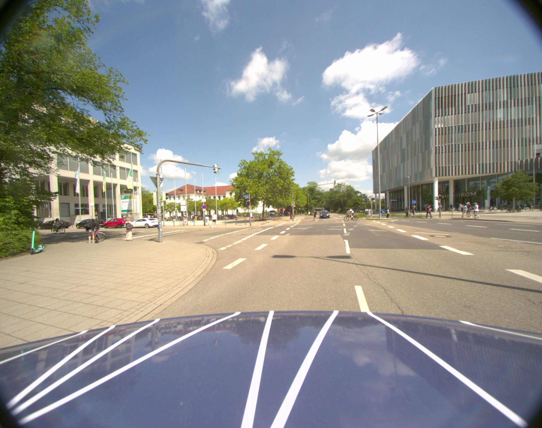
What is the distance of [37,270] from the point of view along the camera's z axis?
19.8 ft

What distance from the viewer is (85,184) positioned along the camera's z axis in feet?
137

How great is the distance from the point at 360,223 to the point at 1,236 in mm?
25404

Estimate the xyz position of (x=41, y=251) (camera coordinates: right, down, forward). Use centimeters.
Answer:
(-1064, 161, 876)

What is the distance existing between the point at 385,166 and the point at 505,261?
77546mm

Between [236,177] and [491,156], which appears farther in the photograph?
[491,156]

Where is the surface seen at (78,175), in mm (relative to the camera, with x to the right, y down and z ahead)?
(-32150, -6741, 31620)

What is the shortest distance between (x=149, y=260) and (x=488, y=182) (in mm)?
77656

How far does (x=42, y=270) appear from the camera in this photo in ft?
19.7

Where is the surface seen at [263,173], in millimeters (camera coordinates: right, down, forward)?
(-1400, -6673, 29547)

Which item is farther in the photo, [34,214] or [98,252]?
[34,214]

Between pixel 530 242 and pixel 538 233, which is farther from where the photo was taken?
pixel 538 233

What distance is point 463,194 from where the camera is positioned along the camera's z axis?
47674 mm

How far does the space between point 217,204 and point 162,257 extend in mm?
44652

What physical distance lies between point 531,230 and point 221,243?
1938 centimetres

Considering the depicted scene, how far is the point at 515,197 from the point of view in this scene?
89.1 feet

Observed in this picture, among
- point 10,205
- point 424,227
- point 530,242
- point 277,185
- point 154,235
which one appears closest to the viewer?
point 530,242

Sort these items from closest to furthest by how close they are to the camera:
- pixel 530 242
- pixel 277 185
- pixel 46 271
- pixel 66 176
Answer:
pixel 46 271 → pixel 530 242 → pixel 277 185 → pixel 66 176

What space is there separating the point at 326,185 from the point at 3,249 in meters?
30.5

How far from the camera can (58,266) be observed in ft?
21.3

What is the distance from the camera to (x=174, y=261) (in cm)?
708

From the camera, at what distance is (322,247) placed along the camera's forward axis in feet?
28.5

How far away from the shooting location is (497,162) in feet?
132
